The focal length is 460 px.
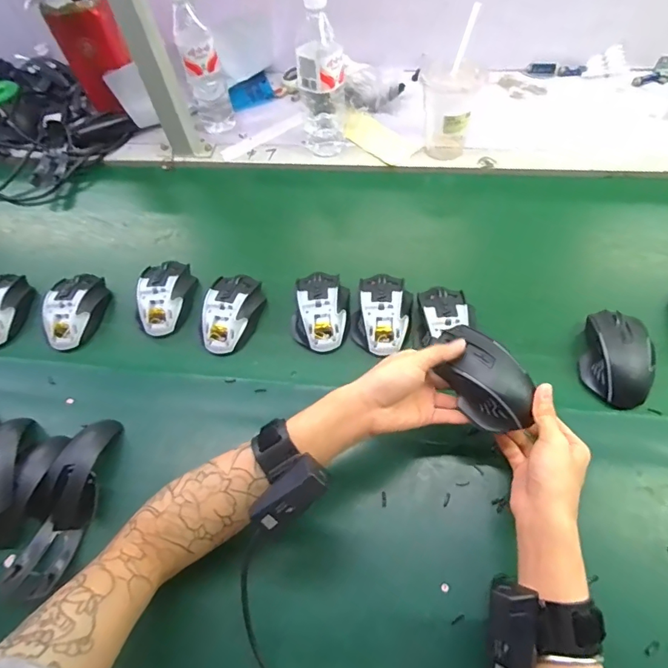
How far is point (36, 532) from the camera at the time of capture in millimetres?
470

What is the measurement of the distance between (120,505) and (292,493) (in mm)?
237

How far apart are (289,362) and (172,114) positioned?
47.7 cm

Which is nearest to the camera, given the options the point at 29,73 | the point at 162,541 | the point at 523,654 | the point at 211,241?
the point at 523,654

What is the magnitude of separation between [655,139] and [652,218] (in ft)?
0.658

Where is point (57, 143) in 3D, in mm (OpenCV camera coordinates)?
(-484, -334, 806)

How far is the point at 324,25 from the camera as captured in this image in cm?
63.5

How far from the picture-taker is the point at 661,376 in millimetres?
529

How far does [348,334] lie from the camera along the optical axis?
1.922 ft

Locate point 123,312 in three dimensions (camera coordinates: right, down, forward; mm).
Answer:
(-292, -30, 639)

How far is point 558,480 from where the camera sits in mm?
381

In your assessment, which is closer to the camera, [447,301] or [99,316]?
[447,301]

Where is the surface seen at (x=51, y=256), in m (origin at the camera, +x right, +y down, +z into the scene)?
(-0.440, -0.120, 0.716)

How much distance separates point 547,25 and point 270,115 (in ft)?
1.674

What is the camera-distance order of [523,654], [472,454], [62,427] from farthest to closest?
[62,427] → [472,454] → [523,654]

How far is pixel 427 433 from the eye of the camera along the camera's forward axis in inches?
19.43

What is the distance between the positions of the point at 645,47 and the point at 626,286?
1.675 ft

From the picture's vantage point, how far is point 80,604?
31.9 cm

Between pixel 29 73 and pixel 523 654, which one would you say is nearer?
pixel 523 654

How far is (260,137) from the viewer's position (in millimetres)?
826

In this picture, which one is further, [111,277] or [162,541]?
[111,277]

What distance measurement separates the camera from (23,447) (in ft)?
1.667

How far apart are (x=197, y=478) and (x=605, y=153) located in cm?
76.7
